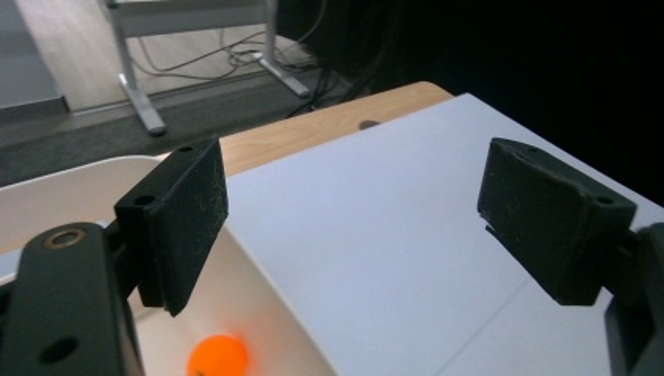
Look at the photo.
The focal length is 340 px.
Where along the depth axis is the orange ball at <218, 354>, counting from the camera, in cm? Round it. 24 cm
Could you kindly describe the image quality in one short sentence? The image is somewhat soft and grainy, with a very dark area at the upper right.
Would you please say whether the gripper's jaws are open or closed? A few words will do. Open, with a wide gap
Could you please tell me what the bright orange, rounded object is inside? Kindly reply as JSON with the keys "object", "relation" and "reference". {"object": "bright orange rounded object", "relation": "in", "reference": "white bin"}
